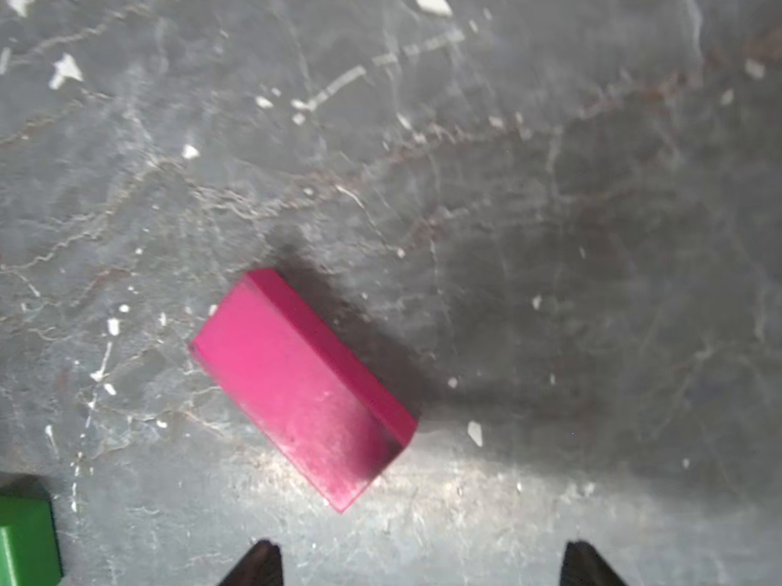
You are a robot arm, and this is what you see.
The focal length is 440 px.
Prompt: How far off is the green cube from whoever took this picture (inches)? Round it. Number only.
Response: 6

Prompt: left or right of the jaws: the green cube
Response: left

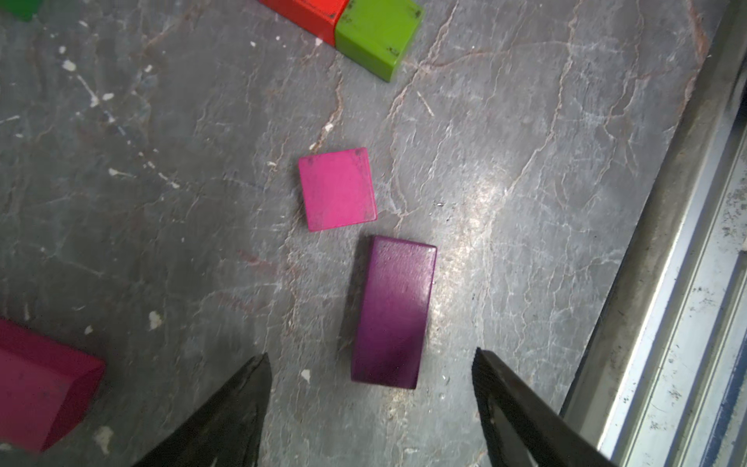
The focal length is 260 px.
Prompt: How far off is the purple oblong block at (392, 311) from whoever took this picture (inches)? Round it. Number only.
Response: 4

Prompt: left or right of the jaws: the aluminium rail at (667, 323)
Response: right

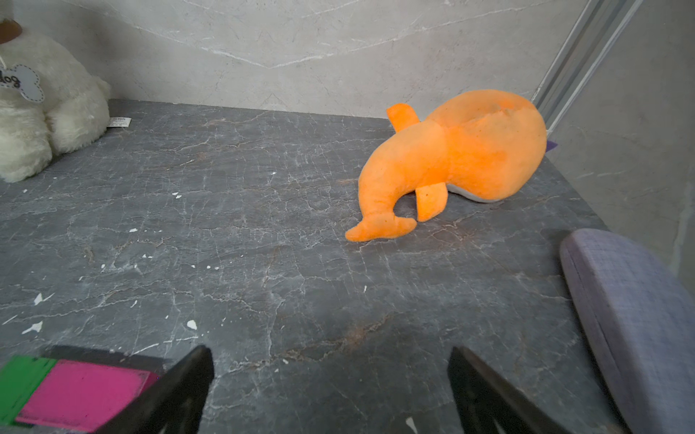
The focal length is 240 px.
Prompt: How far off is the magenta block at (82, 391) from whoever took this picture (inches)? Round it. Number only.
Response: 5

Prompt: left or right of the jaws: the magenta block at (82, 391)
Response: left

